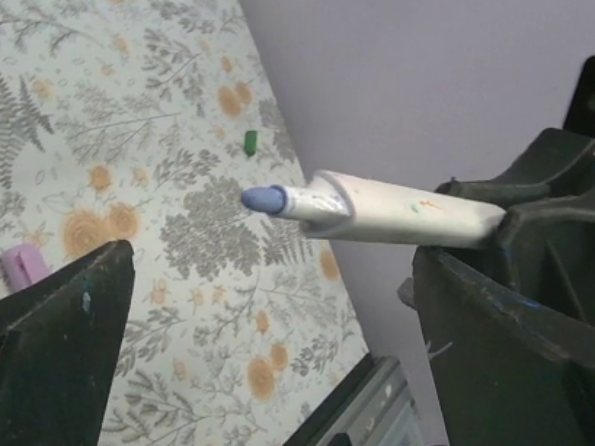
**Where along the depth axis is the point at (588, 70), counting from the camera?
a. 51 centimeters
b. 6 centimeters
c. 13 centimeters
d. 26 centimeters**
d

**Would the point at (58, 391) be more than 20 centimeters from the camera in this shot?
a. No
b. Yes**
a

**Which one is closer to the lens, the point at (0, 337) or the point at (368, 109), in this image?
a. the point at (368, 109)
b. the point at (0, 337)**
b

